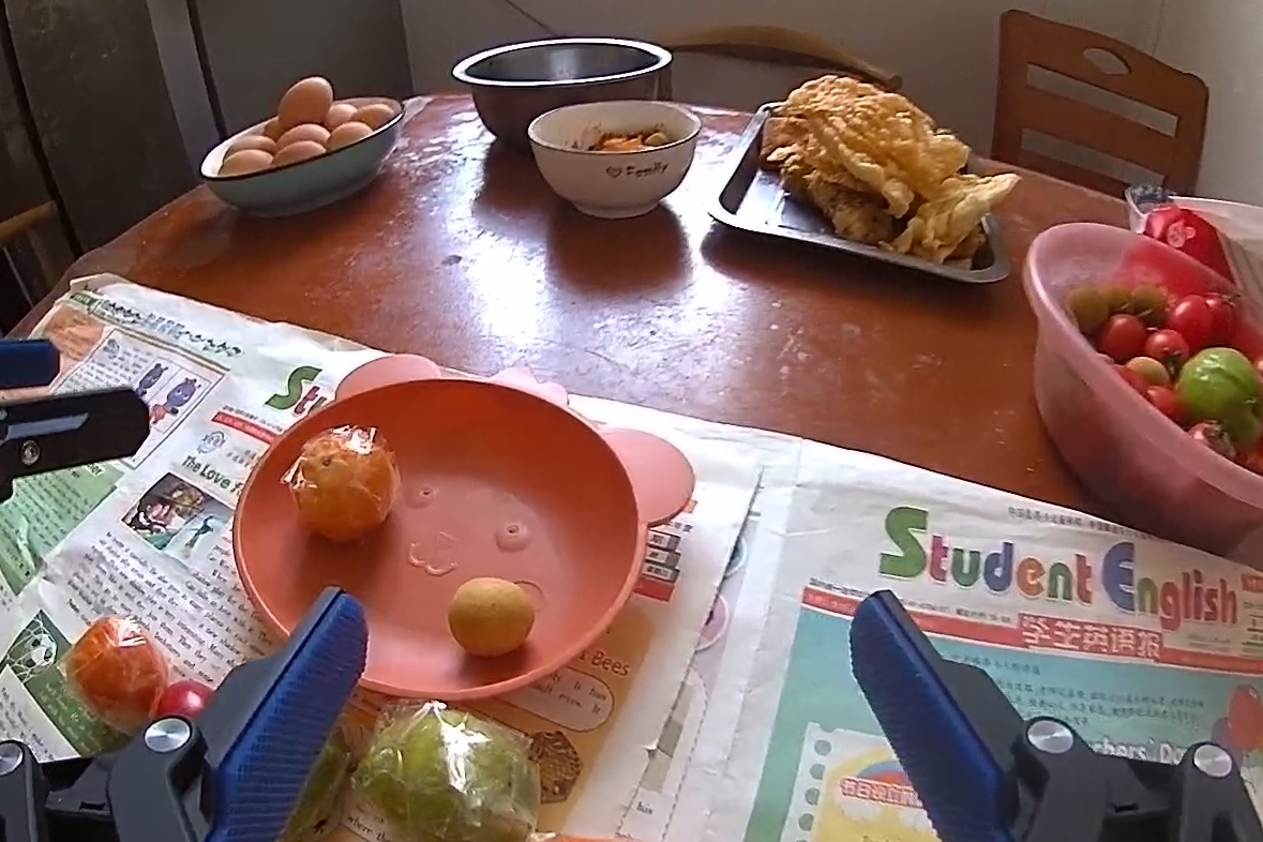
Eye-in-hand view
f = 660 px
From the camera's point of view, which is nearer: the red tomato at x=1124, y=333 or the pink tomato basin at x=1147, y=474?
The pink tomato basin.
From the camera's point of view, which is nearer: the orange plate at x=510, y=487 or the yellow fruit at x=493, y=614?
The yellow fruit.
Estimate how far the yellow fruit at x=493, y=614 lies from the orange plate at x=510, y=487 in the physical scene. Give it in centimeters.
7.2cm.
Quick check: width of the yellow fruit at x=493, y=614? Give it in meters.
0.027m.
